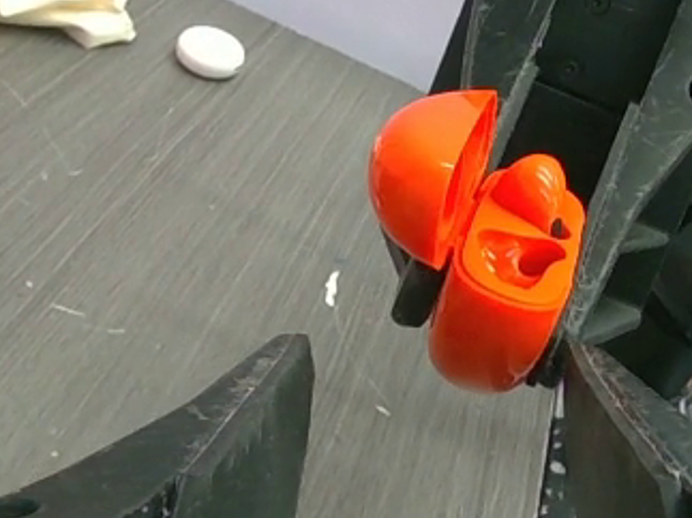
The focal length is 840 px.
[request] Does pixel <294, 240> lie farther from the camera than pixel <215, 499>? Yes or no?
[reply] Yes.
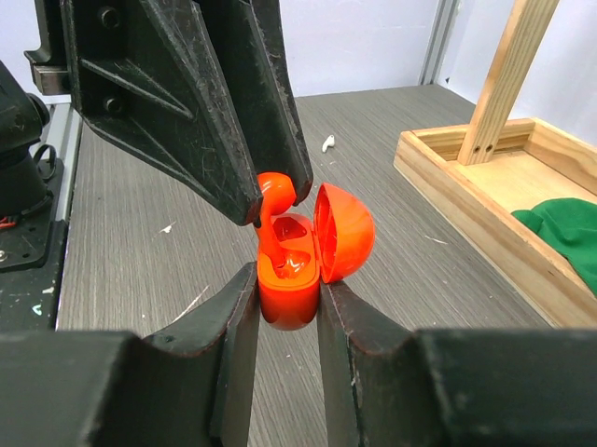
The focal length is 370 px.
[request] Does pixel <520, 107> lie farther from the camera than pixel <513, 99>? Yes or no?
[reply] Yes.
